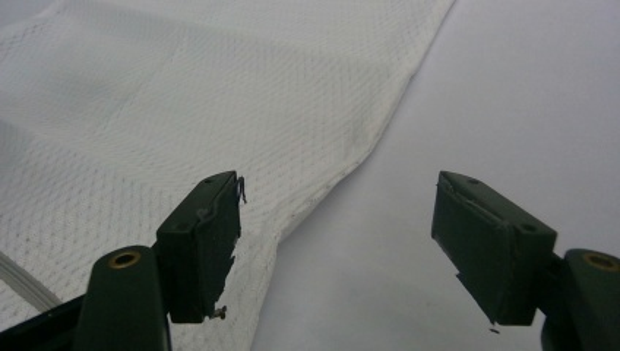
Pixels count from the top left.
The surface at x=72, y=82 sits 10 in from the camera.
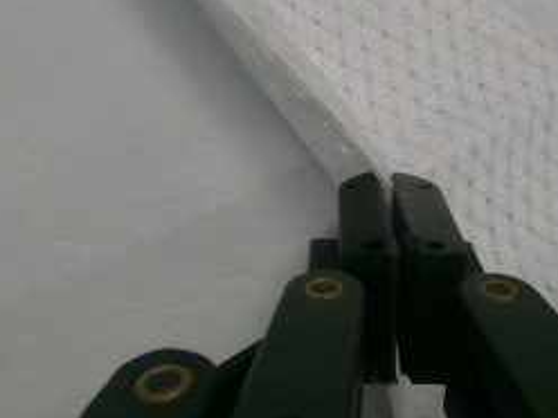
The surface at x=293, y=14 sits 5 in from the camera.
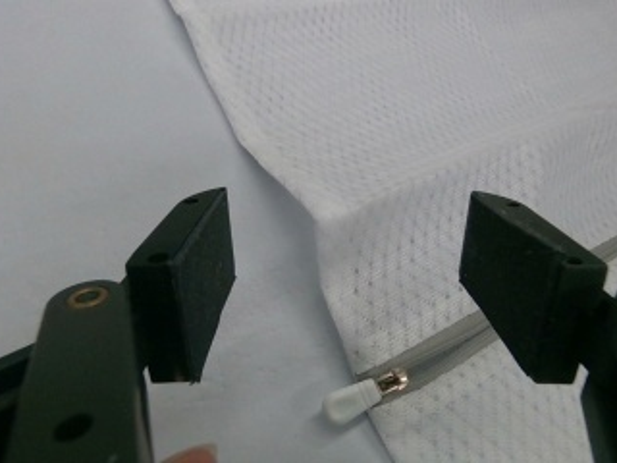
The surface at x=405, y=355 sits 6 in from the camera.
